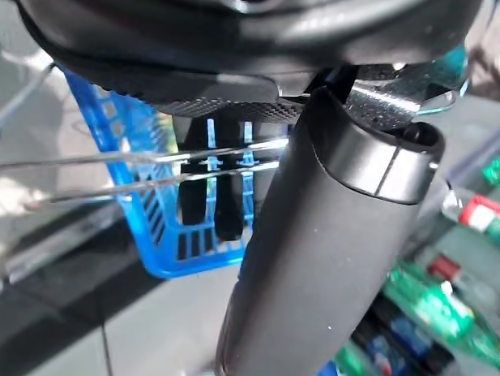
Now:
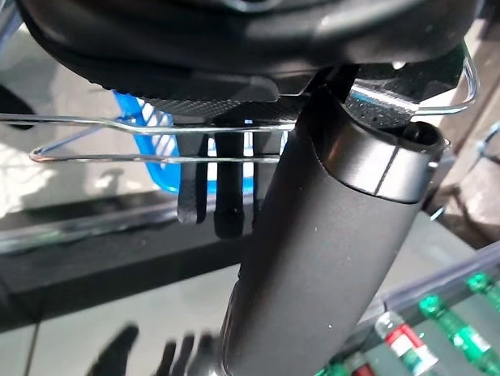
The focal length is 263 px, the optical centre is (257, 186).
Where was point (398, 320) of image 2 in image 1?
[465, 194]
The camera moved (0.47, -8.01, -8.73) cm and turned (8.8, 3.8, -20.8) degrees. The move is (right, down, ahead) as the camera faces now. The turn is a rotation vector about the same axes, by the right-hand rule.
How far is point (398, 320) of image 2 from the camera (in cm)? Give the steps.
Same point in image 1: (465, 194)
Lens distortion: small
With the camera's turn undone = (465, 194) rotated by (-8.8, -3.8, 20.8) degrees = (422, 303)
Disparity in x = 422 - 398 = 24 px
Pixels from centre = 422 - 257 = 165 px
Depth = (focal length * move right - pixels from centre * move ahead) / disparity = (263 * 0.47 - 165 * (-8.73)) / 24 = (123.61 - (-1440.45)) / 24 = 1564.06 / 24 = 65.2 cm
